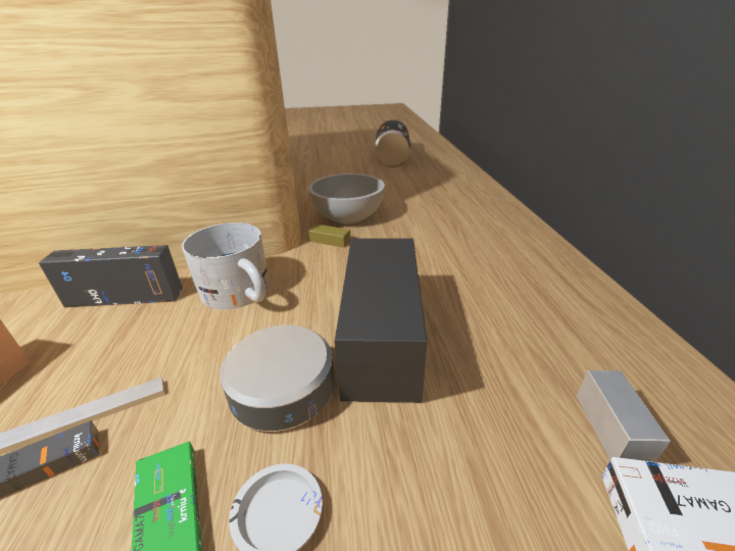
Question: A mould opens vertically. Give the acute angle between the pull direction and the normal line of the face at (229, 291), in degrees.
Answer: about 88 degrees

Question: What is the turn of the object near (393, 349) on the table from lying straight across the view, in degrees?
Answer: about 88 degrees

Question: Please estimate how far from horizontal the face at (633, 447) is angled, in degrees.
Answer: about 90 degrees

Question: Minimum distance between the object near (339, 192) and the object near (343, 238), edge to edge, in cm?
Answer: about 2.0 cm

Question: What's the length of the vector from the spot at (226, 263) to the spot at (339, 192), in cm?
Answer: about 28.5 cm

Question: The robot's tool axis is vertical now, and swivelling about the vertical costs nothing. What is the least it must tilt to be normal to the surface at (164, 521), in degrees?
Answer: about 0 degrees

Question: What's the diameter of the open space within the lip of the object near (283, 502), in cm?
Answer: about 4.5 cm

